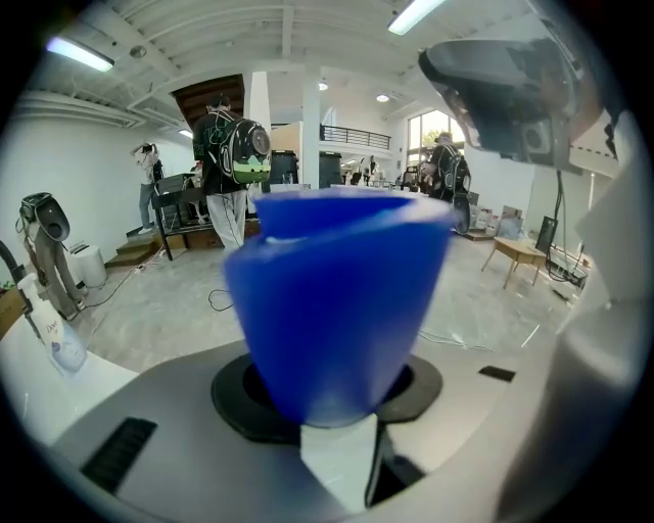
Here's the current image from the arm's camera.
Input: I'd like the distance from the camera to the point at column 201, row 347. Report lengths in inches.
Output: 27.2in
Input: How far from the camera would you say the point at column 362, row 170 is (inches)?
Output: 109.0in
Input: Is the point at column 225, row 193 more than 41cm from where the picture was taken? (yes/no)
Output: yes
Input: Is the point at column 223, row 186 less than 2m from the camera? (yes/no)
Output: yes
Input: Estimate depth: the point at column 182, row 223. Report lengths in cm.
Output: 177.7cm
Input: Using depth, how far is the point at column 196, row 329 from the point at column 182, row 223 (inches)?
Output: 73.8in
